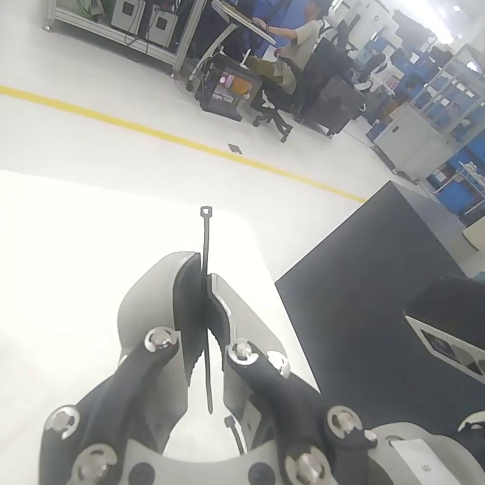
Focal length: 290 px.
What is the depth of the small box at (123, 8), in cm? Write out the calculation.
Real size ~ 25.3 cm
Endpoints: (113, 6), (143, 14)
Size in pixels = sqrt((143 - 113)**2 + (14 - 6)**2) = 31 px
Distance from the camera = focal length * real size / size in pixels = 290 * 25.3 / 31 = 236.7 cm
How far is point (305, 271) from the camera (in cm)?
89.5
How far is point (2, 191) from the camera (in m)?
0.463
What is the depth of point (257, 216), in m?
2.052
